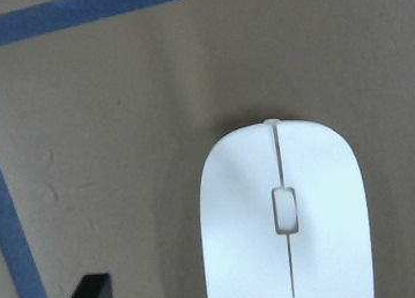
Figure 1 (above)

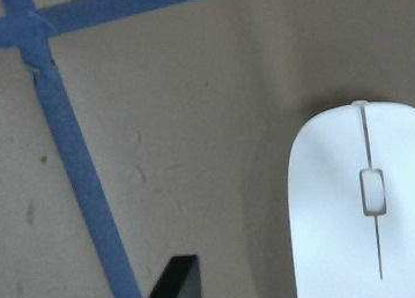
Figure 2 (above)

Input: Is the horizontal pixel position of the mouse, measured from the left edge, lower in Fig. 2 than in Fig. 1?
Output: No
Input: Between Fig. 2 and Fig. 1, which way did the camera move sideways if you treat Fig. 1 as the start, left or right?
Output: Left
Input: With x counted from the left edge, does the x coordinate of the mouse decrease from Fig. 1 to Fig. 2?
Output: No
